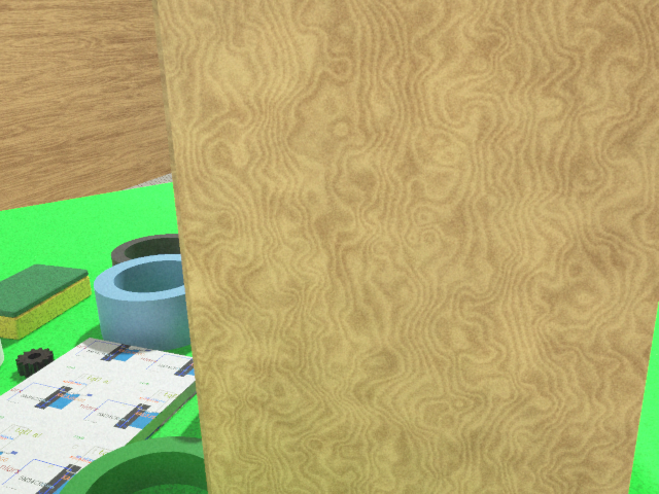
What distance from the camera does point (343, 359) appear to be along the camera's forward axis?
0.242 m

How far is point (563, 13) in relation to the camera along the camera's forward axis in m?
0.190

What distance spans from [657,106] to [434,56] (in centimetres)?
6.7

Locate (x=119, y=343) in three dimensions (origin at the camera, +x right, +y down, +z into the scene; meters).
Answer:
(-0.180, 0.083, 0.566)

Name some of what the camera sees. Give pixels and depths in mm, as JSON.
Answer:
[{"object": "gear", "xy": [33, 361], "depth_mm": 528}, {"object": "sponge", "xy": [39, 297], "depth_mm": 607}]

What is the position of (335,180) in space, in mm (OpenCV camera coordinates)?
(2, -22, 219)

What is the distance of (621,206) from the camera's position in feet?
0.674

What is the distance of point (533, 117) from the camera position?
20.1cm

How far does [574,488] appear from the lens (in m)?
0.244

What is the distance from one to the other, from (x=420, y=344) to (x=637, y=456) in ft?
0.865

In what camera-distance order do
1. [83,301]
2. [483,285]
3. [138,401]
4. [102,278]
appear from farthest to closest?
[83,301]
[102,278]
[138,401]
[483,285]

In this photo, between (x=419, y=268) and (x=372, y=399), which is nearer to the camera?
(x=419, y=268)

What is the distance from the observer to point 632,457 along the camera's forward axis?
0.771 ft

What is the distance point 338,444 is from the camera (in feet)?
0.838

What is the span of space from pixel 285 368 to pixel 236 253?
4.8cm

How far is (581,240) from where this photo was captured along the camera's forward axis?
21.1 centimetres

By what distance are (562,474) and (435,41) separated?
162 millimetres

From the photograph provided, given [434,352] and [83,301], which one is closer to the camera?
[434,352]
